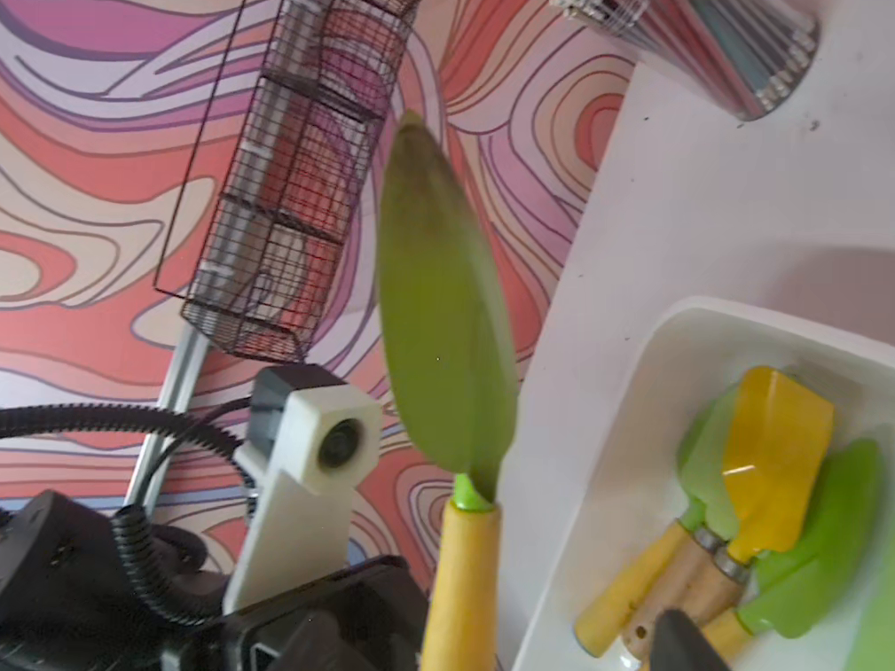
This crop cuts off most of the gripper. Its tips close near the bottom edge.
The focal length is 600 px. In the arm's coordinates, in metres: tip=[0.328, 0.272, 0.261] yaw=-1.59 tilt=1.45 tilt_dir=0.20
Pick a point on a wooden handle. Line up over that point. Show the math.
Wooden handle: pixel (600, 625)
Where the gripper would land: right of the image
Offset right in the image ≈ -0.228 m
Offset up in the image ≈ 0.129 m
Image right, in the arm's axes = (cos(yaw), sin(yaw)) = (cos(-1.59), sin(-1.59)) = (-0.019, -1.000)
Image up, in the arm's axes = (-sin(yaw), cos(yaw)) = (1.000, -0.019)
Move = offset right × image right + offset up × image up = -0.228 × (-0.019, -1.000) + 0.129 × (1.000, -0.019) = (0.133, 0.226) m
New position = tip + move = (0.328, 0.272) + (0.133, 0.226) = (0.461, 0.498) m
Length of the move = √(0.133² + 0.226²) = 0.262 m
Lined up already (within 0.02 m)? 0.262 ≥ 0.02, so no
